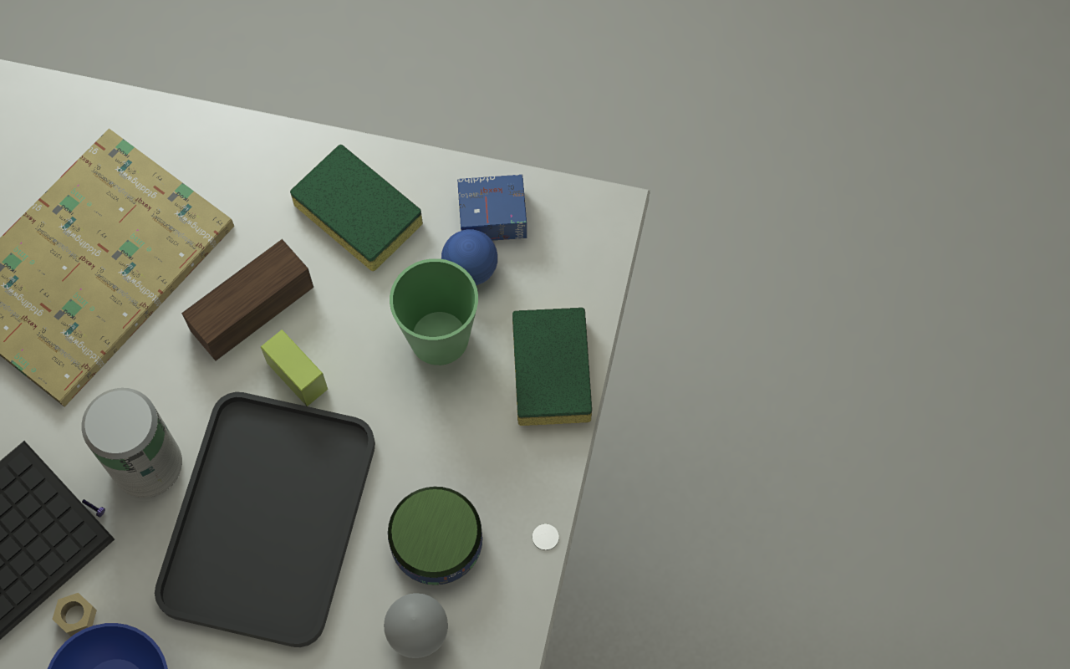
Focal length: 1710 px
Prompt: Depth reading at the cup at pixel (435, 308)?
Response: 1.65 m

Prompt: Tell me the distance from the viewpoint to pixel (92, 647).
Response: 1.52 m

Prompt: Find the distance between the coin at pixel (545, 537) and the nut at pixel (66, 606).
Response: 0.44 m

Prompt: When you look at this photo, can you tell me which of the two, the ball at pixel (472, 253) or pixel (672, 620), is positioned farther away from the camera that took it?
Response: Pixel (672, 620)

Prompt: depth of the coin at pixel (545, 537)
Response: 1.57 m

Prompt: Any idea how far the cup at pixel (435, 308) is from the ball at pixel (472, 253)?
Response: 0.07 m

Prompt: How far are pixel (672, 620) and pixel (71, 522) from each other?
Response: 0.88 m

